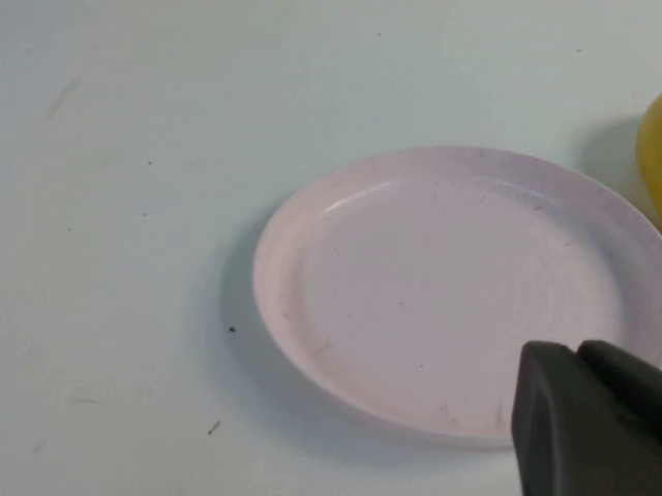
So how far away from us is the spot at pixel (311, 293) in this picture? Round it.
approx. 29 centimeters
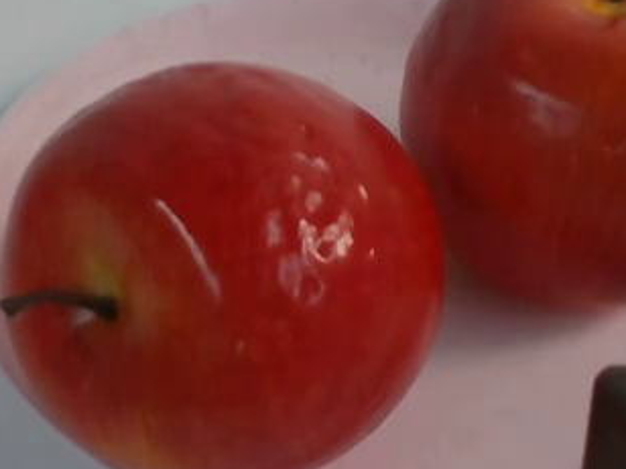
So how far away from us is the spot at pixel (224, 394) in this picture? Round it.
approx. 20 centimeters
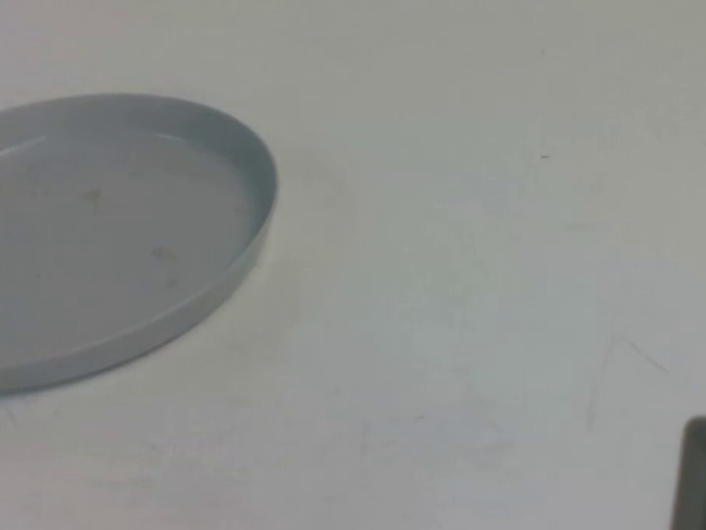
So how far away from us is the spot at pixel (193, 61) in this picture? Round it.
approx. 53 centimeters
